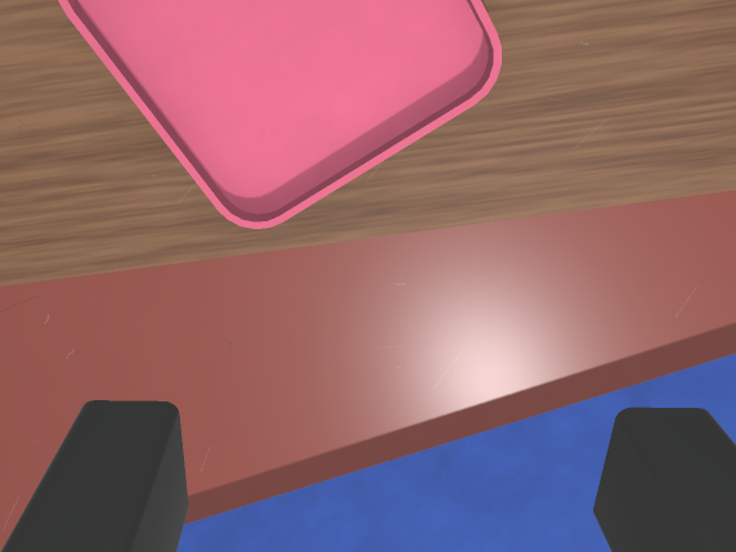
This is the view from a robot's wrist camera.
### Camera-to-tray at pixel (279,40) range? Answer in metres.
0.347

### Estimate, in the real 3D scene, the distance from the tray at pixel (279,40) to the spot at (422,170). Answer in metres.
0.111

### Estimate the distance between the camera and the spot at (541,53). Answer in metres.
0.361

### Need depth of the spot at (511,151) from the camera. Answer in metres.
0.386

